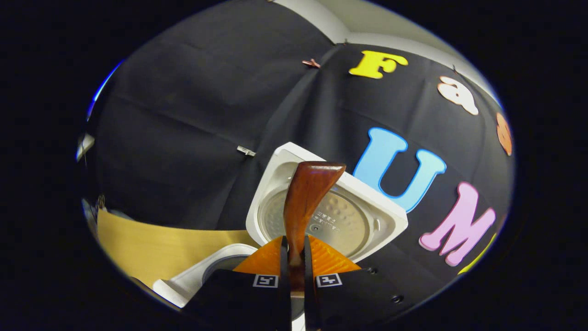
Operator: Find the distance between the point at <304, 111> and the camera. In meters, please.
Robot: Roughly 0.602m.
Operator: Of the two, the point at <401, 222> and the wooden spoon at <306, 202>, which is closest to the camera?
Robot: Looks like the wooden spoon at <306, 202>.
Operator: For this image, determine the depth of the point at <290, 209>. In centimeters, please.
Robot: 9.4cm.
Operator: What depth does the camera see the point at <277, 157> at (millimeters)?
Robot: Roughly 197mm.
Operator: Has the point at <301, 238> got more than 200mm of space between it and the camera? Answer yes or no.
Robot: no
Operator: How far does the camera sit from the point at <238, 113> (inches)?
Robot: 26.9in, roughly.
